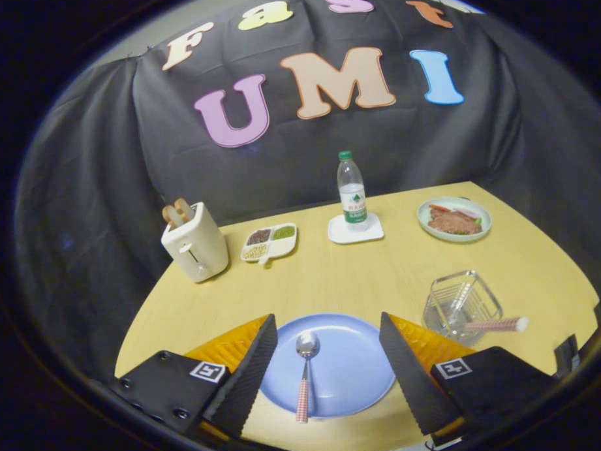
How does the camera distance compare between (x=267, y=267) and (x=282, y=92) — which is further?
(x=282, y=92)

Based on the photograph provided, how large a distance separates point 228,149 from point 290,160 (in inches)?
9.68

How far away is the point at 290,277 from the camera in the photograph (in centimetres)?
45.6

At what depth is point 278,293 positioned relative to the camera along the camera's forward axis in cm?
42.1

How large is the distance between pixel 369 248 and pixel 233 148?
612mm

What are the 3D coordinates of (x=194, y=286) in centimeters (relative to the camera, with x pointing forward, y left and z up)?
(50.4, 29.2, -18.2)

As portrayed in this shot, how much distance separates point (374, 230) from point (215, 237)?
415 mm

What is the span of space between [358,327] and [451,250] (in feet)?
0.916

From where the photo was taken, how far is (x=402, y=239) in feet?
1.512

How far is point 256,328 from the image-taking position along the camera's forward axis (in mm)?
117

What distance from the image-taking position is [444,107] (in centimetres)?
50.9

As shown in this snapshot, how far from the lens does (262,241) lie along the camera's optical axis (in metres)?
0.585

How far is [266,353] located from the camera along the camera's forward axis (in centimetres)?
10.6

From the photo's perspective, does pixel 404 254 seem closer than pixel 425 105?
Yes

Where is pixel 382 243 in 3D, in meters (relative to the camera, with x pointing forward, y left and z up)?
(0.475, -0.191, -0.047)

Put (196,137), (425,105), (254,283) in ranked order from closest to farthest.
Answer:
(254,283) → (425,105) → (196,137)

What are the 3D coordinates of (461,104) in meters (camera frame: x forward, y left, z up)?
(0.476, -0.544, 0.522)

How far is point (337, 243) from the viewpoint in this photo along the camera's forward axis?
51.4 centimetres

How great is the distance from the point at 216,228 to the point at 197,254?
139mm

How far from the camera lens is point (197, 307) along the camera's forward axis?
17.03 inches

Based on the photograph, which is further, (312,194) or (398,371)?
(312,194)

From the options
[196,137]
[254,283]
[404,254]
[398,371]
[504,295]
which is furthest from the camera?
[196,137]

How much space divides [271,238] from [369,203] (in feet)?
1.126
